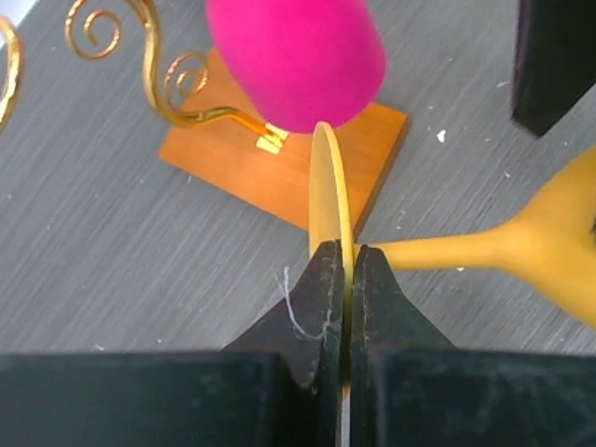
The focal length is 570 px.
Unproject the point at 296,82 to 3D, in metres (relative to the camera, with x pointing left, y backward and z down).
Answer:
(0.000, -0.273, -0.067)

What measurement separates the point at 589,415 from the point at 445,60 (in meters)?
0.475

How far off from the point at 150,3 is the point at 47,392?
0.332m

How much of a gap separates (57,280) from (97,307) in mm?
60

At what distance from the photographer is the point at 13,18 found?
2.358ft

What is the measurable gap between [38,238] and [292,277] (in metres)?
0.295

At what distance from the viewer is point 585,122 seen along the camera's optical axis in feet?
1.356

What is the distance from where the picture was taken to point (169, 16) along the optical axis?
608mm

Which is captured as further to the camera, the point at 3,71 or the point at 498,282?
the point at 3,71

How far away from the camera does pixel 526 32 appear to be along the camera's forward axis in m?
0.152

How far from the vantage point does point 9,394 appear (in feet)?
0.116

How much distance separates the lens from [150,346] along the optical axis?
539 mm

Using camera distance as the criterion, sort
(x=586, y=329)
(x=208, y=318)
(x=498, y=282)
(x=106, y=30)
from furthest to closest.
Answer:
(x=106, y=30) > (x=208, y=318) > (x=498, y=282) > (x=586, y=329)

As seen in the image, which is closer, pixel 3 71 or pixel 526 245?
pixel 526 245

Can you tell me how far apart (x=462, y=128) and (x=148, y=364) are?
44.9 centimetres

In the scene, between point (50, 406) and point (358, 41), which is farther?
point (358, 41)

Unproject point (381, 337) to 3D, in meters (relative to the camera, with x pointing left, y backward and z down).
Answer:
(-0.013, -0.086, 0.017)

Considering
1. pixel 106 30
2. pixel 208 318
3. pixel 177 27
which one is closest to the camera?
pixel 208 318

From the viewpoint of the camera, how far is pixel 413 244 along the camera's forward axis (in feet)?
0.523

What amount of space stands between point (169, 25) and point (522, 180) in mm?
396

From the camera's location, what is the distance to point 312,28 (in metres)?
0.252

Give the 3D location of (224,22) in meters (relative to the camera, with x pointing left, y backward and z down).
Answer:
(0.033, -0.258, -0.091)

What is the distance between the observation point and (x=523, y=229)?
158 millimetres
